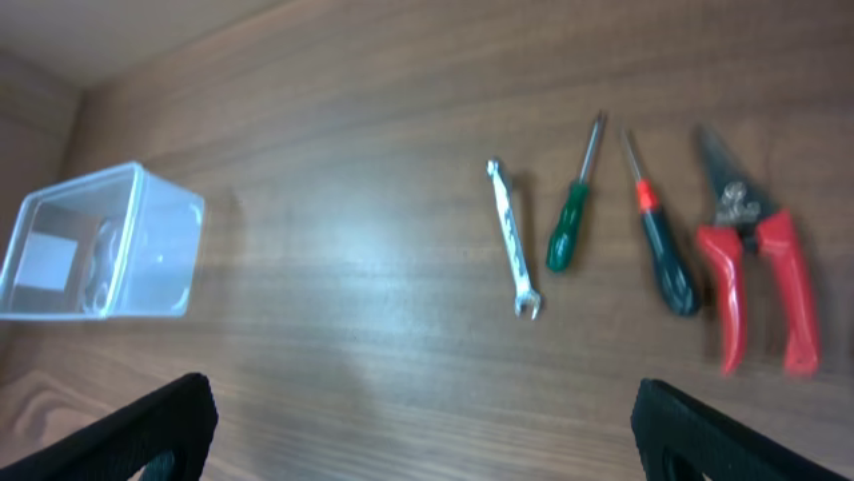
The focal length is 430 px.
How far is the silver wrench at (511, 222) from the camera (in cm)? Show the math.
True size: about 12.1 cm
Edge pixels: (499, 159), (528, 304)
Size in the image = sqrt((528 - 499)^2 + (304 - 159)^2) = 148 px
Depth = focal length * true size / size in the image = 430 * 12.1 / 148 = 35.2 cm
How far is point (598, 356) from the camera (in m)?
0.310
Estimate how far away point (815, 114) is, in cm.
28.5
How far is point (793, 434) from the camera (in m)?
0.250
